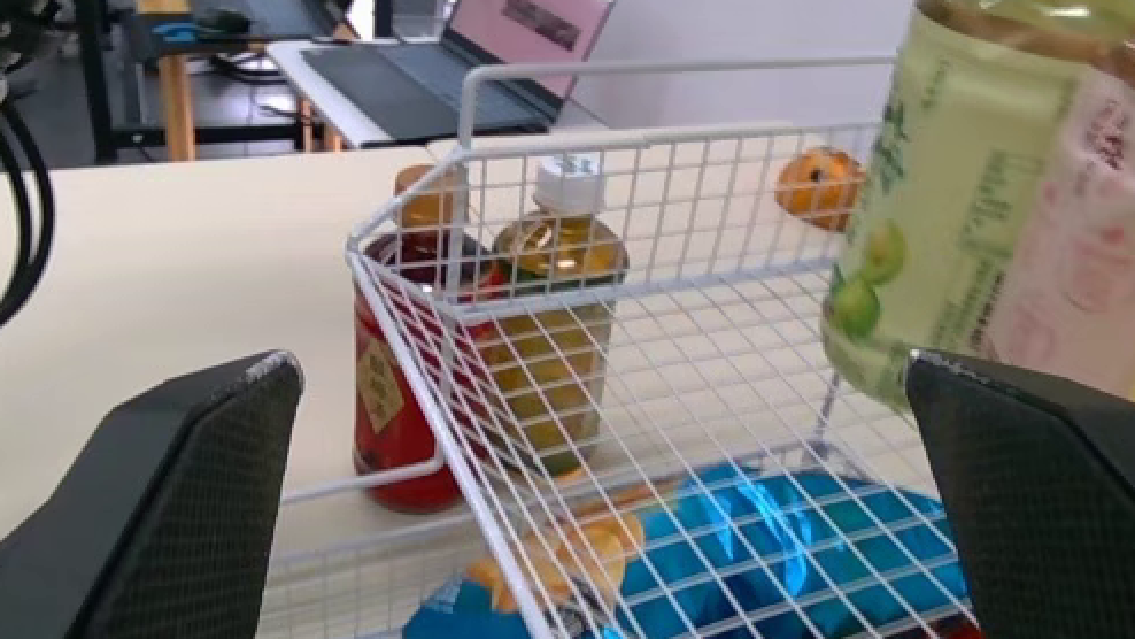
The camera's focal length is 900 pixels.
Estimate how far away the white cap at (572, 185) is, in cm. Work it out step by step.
Actual span: about 2.8 cm
Edge pixels: (536, 185), (603, 185)
Span in pixels = 603 - 536 = 67 px
Depth = focal length * actual span / span in pixels = 900 * 2.8 / 67 = 37.6 cm
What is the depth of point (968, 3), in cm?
21.7
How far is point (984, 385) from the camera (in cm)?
8.7
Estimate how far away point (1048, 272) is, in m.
0.194
